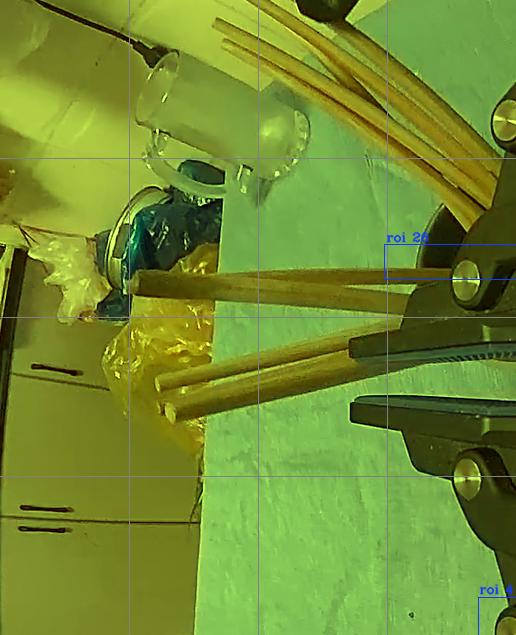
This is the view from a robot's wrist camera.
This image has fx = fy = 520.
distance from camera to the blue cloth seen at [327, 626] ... 32.0 centimetres.
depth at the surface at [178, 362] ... 71.9 centimetres.
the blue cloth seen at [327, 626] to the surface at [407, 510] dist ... 11.0 centimetres.
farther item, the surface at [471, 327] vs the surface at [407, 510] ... The surface at [407, 510].
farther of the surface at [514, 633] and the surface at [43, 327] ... The surface at [43, 327].
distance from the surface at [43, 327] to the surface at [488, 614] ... 127.4 centimetres.
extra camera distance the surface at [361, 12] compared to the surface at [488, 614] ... 35.1 centimetres.
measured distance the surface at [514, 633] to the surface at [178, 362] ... 67.6 centimetres.
